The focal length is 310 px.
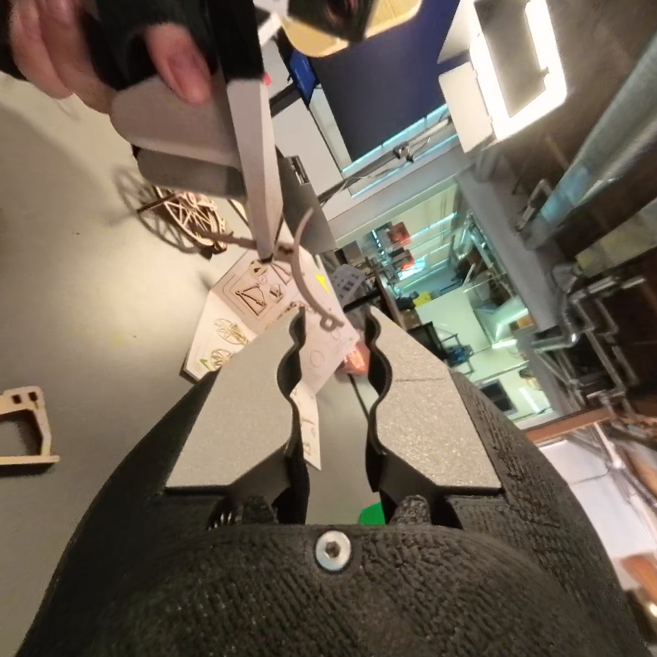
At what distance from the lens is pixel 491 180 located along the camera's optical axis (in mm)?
4882

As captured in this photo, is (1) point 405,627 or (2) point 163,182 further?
(2) point 163,182

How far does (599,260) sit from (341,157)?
3.452m

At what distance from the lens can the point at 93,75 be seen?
13.4cm

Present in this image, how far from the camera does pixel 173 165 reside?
0.150 metres

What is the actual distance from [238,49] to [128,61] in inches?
1.63

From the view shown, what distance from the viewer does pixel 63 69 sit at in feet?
0.434

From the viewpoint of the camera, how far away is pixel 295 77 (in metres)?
1.522

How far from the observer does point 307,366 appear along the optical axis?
330 millimetres

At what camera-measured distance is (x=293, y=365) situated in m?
0.104

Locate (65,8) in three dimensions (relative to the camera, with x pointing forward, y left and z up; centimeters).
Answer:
(12.1, 9.8, 11.9)

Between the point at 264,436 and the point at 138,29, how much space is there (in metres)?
0.148

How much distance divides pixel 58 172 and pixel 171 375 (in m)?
0.123

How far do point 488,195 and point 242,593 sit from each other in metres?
5.888

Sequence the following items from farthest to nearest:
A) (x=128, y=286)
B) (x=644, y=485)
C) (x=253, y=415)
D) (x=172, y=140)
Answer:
1. (x=644, y=485)
2. (x=128, y=286)
3. (x=172, y=140)
4. (x=253, y=415)

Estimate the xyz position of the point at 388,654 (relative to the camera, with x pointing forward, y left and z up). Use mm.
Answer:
(38, -8, -43)

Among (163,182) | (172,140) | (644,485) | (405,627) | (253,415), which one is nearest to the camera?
(405,627)

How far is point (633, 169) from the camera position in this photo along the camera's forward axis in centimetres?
290.7

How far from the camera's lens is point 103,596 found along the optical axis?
4.8 cm

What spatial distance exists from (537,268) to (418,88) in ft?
12.263

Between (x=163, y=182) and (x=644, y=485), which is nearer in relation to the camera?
(x=163, y=182)

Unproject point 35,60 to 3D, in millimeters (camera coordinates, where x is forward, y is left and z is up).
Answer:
(130, 118, 107)
